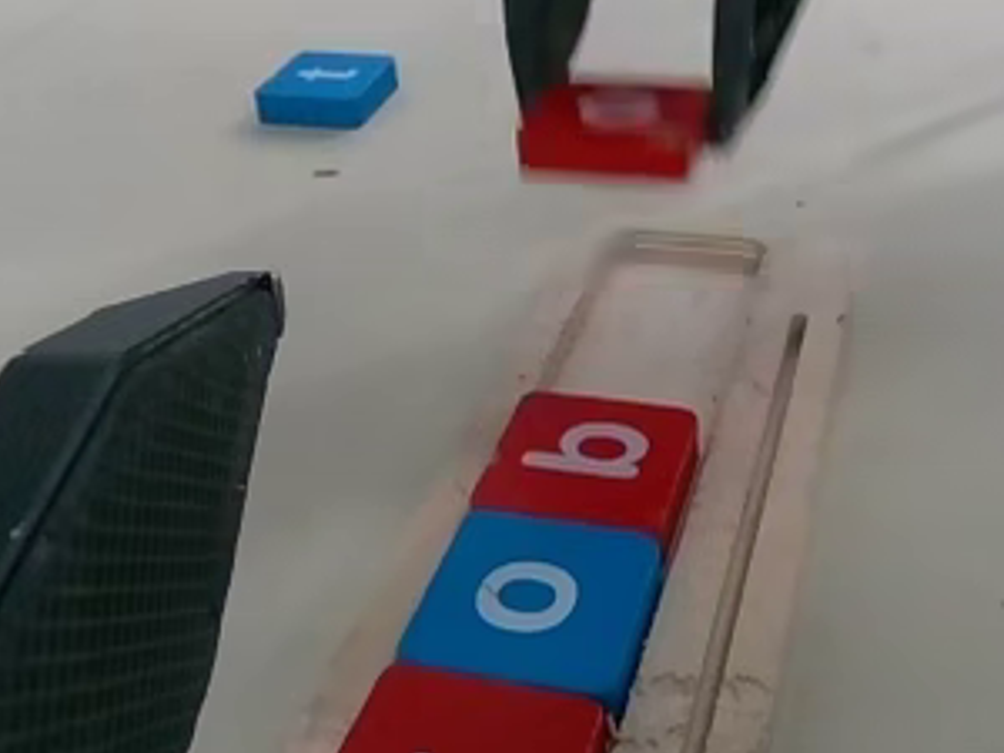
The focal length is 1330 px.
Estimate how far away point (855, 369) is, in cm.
24.5
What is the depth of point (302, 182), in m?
0.321
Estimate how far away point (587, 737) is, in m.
0.161
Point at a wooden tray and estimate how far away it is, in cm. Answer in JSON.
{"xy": [721, 329], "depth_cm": 25.3}
